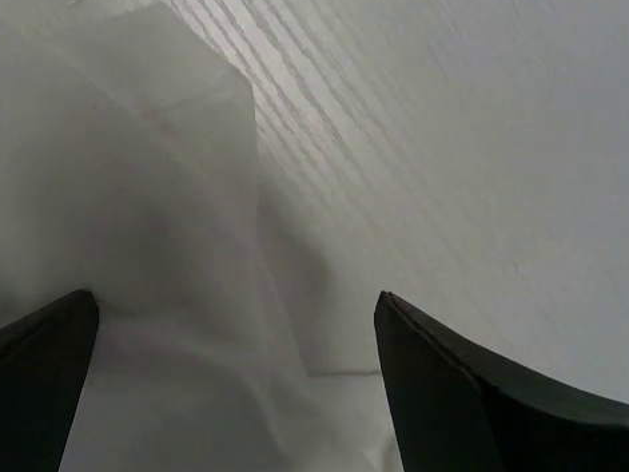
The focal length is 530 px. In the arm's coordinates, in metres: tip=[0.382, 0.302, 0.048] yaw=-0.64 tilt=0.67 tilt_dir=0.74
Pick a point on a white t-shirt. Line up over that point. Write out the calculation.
White t-shirt: pixel (30, 158)
Spot straight below the gripper: (227, 280)
Offset right in the image ≈ -0.058 m
Offset up in the image ≈ 0.040 m
Image right, in the arm's axes = (cos(yaw), sin(yaw)) = (cos(-0.64), sin(-0.64)) = (0.802, -0.597)
Image up, in the arm's axes = (-sin(yaw), cos(yaw)) = (0.597, 0.802)
Move = offset right * image right + offset up * image up = -0.058 * (0.802, -0.597) + 0.040 * (0.597, 0.802) = (-0.023, 0.067) m
Target = tip + move = (0.382, 0.302) + (-0.023, 0.067) = (0.359, 0.369) m
Distance to move = sqrt((-0.023)^2 + 0.067^2) = 0.071 m
Lined up before the move (within 0.02 m)? 0.071 >= 0.02, so no
